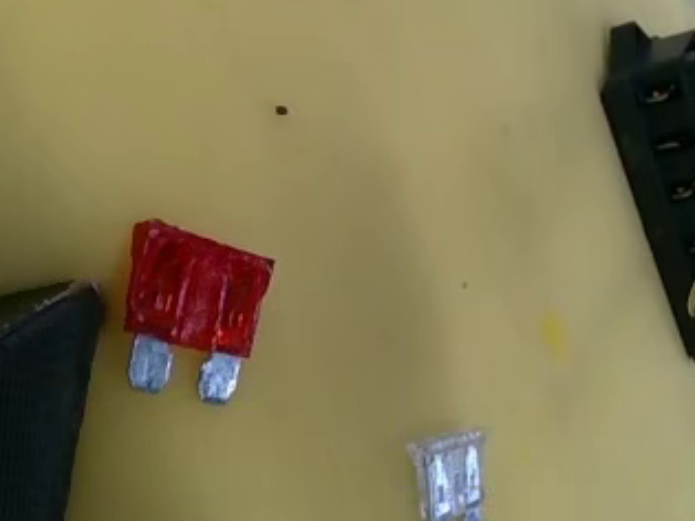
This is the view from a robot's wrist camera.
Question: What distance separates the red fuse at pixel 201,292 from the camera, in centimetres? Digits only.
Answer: 10.2

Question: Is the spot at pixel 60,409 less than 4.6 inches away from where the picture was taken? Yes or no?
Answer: Yes

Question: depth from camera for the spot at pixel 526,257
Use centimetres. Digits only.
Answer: 18.4

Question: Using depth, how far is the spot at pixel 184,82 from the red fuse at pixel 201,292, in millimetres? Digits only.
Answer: 28

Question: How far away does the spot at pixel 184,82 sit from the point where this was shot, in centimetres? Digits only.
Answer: 11.0

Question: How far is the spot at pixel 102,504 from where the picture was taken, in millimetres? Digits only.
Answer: 89

